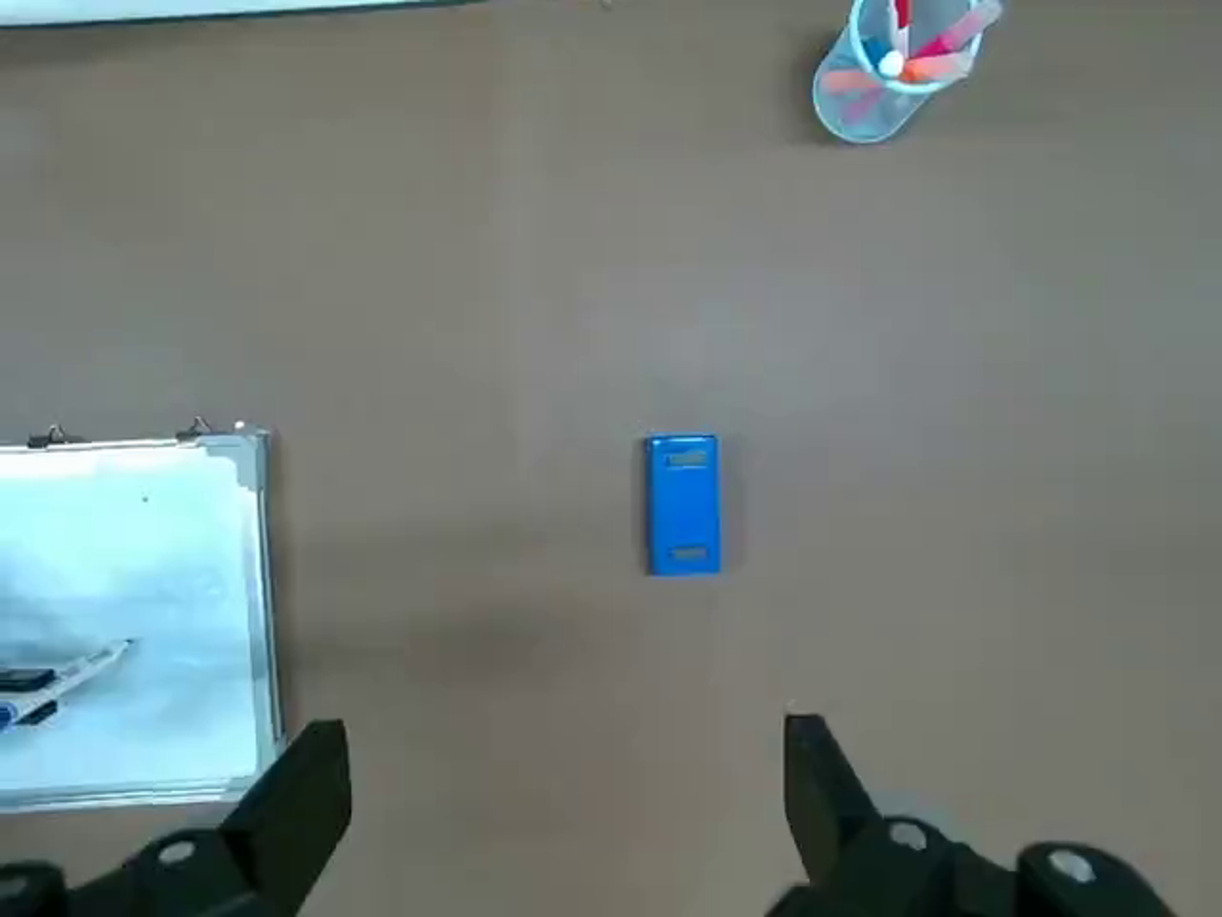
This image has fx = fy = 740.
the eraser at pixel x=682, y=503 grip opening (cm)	6
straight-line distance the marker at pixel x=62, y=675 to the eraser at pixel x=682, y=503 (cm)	50
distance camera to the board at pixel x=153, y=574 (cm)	59
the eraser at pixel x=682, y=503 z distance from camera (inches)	22
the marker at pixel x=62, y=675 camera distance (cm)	57
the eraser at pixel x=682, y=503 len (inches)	4
